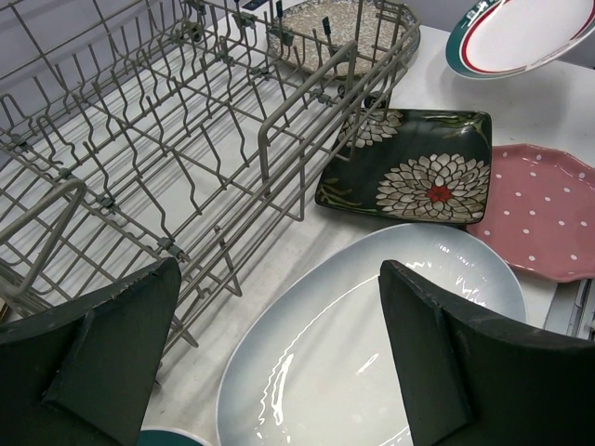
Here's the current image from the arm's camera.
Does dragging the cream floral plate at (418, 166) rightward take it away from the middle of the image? yes
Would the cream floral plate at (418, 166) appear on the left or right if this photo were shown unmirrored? right
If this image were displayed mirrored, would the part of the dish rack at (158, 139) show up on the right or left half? right
